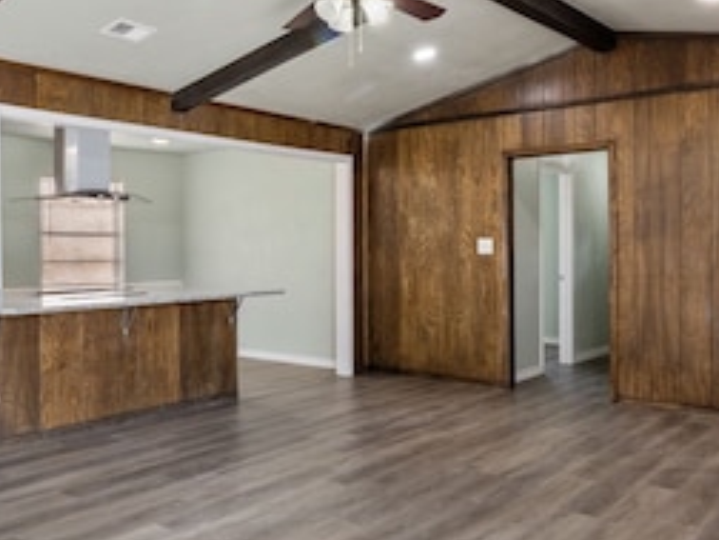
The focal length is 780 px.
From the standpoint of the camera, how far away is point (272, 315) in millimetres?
8839

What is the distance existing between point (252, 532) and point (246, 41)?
3.38m

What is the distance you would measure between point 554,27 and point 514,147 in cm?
160

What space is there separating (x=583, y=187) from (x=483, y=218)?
8.08 ft

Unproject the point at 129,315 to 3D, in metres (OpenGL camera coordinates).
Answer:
(-1.76, -0.35, -5.67)

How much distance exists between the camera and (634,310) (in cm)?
664

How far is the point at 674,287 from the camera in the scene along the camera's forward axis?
21.3ft

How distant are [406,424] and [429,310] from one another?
85.3 inches

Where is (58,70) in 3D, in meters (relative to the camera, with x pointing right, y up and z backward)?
(-2.14, 1.41, -5.20)

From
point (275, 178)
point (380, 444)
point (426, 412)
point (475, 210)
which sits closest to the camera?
point (380, 444)

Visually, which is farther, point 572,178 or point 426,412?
point 572,178

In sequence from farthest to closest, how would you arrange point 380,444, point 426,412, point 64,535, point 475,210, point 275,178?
point 275,178, point 475,210, point 426,412, point 380,444, point 64,535

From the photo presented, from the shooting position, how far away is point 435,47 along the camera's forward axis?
19.8ft

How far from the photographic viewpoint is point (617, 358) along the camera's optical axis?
6.71 meters

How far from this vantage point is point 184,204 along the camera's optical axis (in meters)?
9.67

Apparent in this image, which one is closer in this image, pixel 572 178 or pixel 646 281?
pixel 646 281

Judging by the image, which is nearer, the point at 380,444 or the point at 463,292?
the point at 380,444

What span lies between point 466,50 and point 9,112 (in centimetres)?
347

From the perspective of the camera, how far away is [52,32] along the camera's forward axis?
15.2ft

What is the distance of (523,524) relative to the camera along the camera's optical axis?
3773mm

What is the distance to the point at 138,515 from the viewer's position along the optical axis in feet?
12.0

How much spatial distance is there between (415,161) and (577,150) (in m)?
1.57

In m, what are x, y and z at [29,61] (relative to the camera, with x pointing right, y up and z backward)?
(-2.26, 1.42, -4.99)
